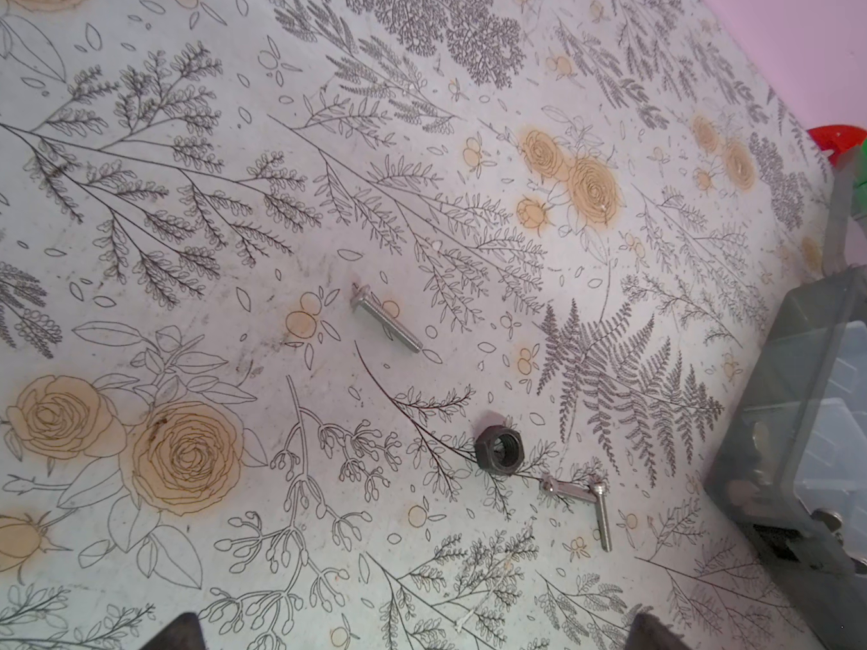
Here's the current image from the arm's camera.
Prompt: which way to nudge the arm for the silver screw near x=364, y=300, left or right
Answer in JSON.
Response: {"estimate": "left"}

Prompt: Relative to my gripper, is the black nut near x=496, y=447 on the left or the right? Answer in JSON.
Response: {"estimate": "right"}

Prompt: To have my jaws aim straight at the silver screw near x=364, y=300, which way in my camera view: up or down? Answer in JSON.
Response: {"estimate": "up"}

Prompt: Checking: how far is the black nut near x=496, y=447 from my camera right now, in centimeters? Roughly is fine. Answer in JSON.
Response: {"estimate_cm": 21}

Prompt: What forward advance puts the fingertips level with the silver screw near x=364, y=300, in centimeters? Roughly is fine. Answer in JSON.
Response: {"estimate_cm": 13}

